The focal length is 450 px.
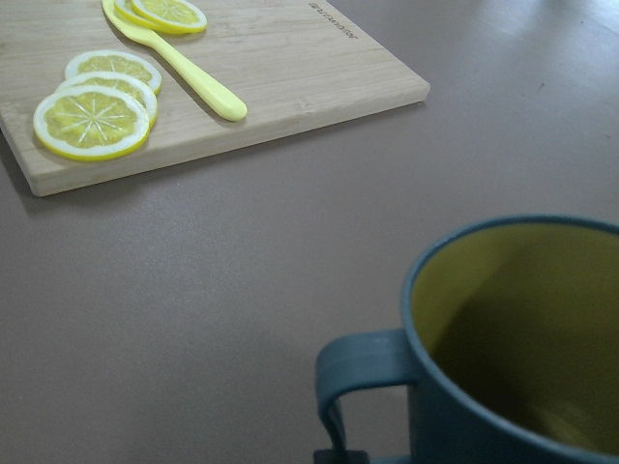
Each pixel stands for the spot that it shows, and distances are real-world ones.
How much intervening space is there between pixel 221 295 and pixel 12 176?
5.24 inches

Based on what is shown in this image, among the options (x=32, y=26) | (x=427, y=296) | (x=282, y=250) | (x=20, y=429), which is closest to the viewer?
(x=427, y=296)

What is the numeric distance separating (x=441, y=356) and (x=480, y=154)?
280mm

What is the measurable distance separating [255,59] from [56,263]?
0.730 ft

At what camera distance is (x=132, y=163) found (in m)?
0.258

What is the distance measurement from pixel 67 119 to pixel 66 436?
6.49 inches

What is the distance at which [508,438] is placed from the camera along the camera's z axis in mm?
86

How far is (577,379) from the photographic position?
14.3 centimetres

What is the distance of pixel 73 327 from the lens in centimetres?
19.9

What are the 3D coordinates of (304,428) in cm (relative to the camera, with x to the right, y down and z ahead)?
(-0.3, 8.5, 19.6)

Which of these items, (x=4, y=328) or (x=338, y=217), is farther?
(x=338, y=217)

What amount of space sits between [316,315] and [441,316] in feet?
0.348

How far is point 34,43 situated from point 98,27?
4.8 cm

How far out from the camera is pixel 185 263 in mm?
236

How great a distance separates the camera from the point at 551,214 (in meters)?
0.354

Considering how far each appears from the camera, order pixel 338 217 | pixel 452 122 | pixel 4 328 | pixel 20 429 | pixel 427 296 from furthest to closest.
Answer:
pixel 452 122
pixel 338 217
pixel 4 328
pixel 20 429
pixel 427 296

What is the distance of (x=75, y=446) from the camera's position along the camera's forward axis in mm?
170

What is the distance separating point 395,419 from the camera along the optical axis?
0.209 metres

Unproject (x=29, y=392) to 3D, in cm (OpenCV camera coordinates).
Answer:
(-11.1, 6.3, 17.7)

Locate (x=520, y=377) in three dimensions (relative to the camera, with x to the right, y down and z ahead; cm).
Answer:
(7.2, 4.9, 15.3)

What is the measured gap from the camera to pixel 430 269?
0.413ft

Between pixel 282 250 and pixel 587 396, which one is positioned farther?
pixel 282 250

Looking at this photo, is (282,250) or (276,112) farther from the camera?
(276,112)
